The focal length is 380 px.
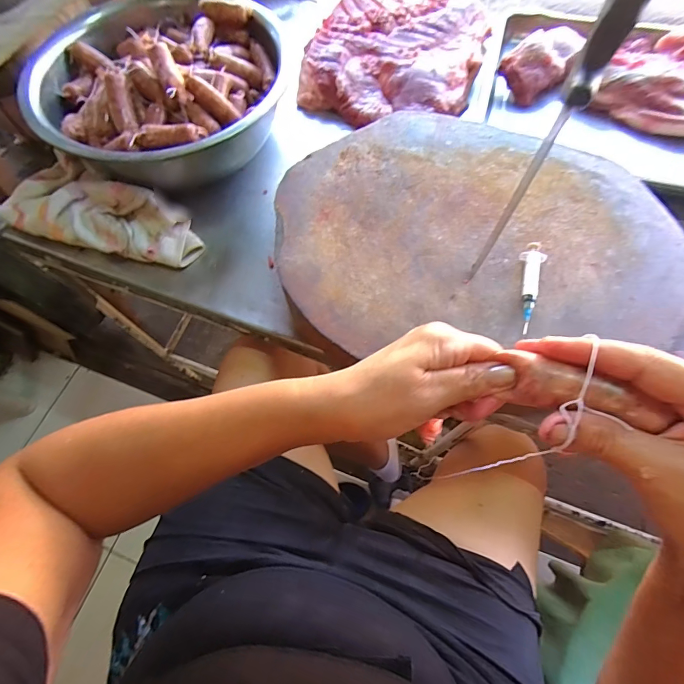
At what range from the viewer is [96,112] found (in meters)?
0.494

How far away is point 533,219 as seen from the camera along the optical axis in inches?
17.70

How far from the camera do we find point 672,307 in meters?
0.402

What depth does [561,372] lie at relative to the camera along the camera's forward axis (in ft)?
0.684

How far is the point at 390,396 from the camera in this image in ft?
0.688

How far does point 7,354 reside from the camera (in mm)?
1095

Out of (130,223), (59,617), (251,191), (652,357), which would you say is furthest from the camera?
(251,191)

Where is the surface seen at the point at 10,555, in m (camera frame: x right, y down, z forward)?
(-0.186, 0.119, 0.211)

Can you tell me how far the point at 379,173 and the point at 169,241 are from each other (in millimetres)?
306

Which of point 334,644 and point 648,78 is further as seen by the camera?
point 648,78

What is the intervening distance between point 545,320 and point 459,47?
553mm

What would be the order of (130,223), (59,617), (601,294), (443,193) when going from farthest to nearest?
1. (130,223)
2. (443,193)
3. (601,294)
4. (59,617)

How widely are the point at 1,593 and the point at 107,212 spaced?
0.487m

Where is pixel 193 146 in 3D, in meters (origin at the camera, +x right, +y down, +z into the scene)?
(-0.192, -0.253, 0.478)

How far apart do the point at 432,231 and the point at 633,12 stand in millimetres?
242

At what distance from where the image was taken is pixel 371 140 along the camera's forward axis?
50.0cm

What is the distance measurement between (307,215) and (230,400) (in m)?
0.282

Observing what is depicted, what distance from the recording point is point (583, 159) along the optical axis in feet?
1.575

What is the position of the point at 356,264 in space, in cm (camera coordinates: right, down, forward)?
(1.6, -8.7, 42.3)

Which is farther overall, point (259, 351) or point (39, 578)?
point (259, 351)

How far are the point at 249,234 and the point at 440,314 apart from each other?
0.322 meters

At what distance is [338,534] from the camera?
416 mm

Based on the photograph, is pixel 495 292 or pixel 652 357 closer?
pixel 652 357
